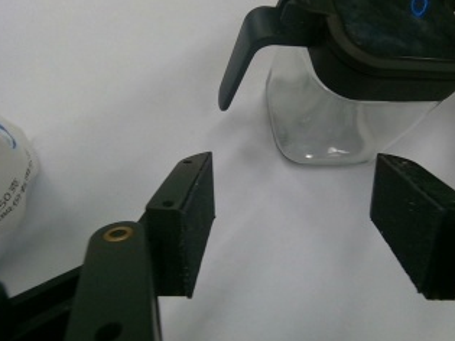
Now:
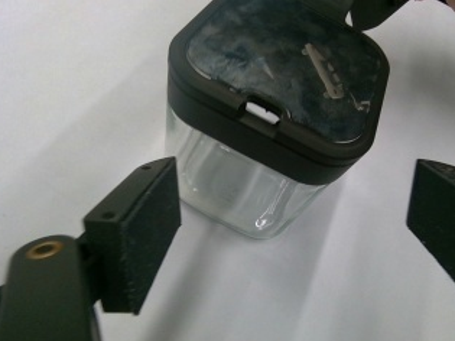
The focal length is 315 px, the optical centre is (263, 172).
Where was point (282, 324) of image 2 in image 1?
[323, 245]
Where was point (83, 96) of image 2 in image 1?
[184, 36]
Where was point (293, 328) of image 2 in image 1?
[333, 251]
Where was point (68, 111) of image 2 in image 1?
[172, 47]
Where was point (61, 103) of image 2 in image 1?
[168, 40]
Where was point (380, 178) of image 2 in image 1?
[437, 148]
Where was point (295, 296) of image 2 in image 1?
[338, 227]
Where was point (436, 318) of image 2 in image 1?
out of view
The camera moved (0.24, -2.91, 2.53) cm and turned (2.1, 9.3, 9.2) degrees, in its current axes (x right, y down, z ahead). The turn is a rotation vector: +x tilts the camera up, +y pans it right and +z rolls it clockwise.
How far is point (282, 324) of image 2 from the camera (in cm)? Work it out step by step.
In image 1: (323, 245)
Lens distortion: small
Without the rotation = (323, 245) rotated by (-2.1, -9.3, -9.2) degrees = (283, 249)
Disparity in y = 249 − 324 = -75 px
Pixels from centre = 249 − 172 = 77 px
Depth = (focal length × move down − pixels from centre × move ahead) / disparity = (315 × (-2.91) − 77 × 2.53) / (-75) = (-916.65 − 194.81) / (-75) = -1111.46 / (-75) = 14.8 cm
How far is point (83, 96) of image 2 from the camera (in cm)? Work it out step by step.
In image 1: (184, 36)
Lens distortion: small
Without the rotation = (184, 36) rotated by (-2.1, -9.3, -9.2) degrees = (107, 61)
Disparity in y = 61 − 96 = -35 px
Pixels from centre = 61 − 172 = -111 px
Depth = (focal length × move down − pixels from centre × move ahead) / disparity = (315 × (-2.91) − (-111) × 2.53) / (-35) = (-916.65 − (-280.83)) / (-35) = -635.82 / (-35) = 18.2 cm
